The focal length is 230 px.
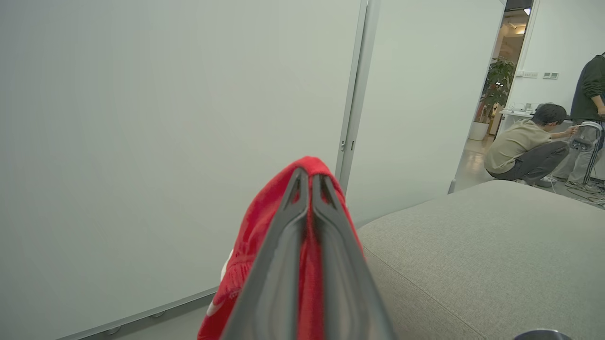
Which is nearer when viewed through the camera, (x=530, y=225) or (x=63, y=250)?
(x=63, y=250)

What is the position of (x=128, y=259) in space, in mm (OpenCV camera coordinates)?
(-395, 222, 505)

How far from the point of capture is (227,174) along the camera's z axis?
22.87 inches

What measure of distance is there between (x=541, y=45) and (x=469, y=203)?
10.578 ft

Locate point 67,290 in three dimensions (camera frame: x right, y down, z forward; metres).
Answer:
(-0.496, 0.272, 0.449)

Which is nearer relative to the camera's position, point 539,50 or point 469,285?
point 469,285

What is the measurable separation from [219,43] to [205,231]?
0.452 meters

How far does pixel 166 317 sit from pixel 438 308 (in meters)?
0.682

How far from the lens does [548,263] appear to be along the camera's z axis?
1.459 ft

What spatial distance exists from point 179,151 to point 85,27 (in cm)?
26.0

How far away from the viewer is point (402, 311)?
1.343ft

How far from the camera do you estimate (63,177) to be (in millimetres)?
398

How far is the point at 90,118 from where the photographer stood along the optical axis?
0.396m

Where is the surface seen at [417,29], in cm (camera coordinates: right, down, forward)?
(40.6, -47.3, 80.7)

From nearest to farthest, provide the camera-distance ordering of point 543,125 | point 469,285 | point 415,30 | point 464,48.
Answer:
1. point 469,285
2. point 415,30
3. point 464,48
4. point 543,125

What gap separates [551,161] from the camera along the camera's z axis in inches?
65.93

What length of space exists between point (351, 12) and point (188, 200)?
663mm

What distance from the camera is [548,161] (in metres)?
1.683

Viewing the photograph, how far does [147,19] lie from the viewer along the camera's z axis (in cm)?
39.5

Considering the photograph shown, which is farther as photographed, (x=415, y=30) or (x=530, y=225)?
(x=415, y=30)

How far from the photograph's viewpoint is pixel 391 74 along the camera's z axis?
0.809 metres

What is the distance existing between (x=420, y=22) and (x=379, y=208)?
0.748 metres

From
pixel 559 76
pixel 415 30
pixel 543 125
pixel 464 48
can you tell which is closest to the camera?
pixel 415 30
